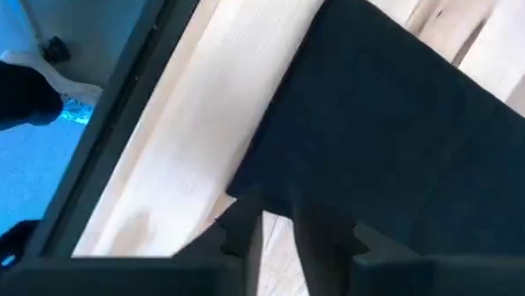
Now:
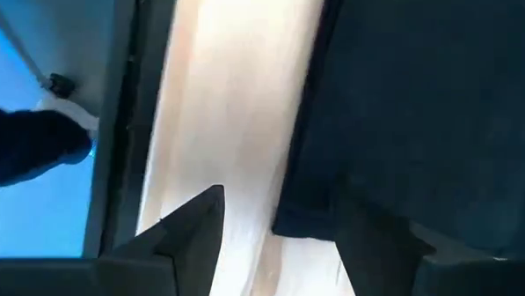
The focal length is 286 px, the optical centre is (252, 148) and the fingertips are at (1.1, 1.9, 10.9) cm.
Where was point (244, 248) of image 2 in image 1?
[198, 203]
